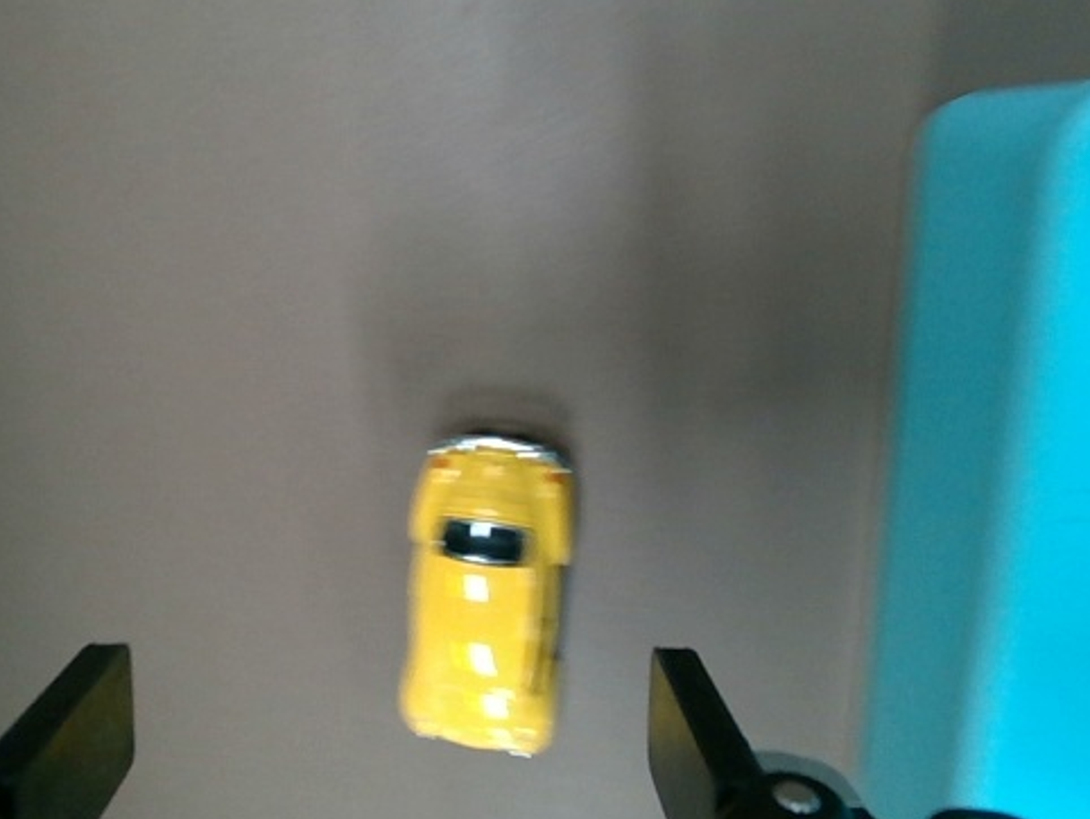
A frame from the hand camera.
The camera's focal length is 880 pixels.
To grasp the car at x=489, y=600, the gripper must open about 4.5 cm.
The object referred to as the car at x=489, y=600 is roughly 9.8 cm long.
